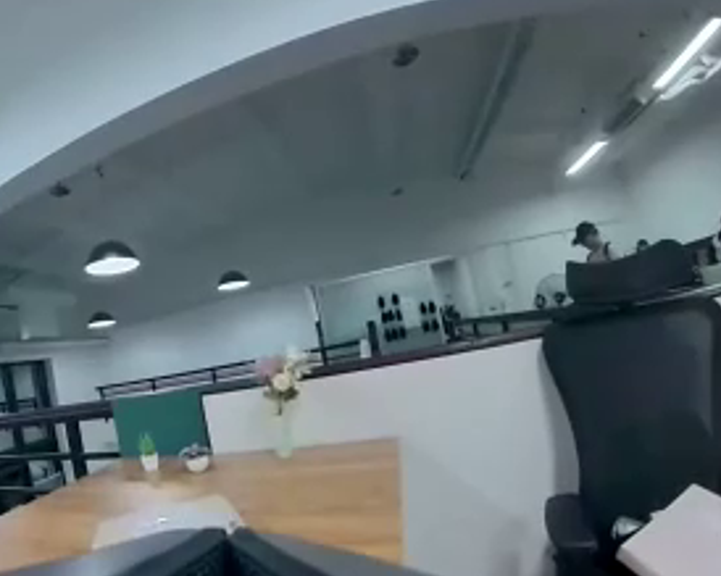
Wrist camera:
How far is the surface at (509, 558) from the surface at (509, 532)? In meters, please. 0.093
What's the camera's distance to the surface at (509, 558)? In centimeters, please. 108.6
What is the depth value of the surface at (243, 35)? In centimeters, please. 136.0
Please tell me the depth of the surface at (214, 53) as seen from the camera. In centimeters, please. 136.4
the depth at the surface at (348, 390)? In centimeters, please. 115.2
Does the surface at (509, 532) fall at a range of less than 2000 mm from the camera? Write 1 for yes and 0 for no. 1
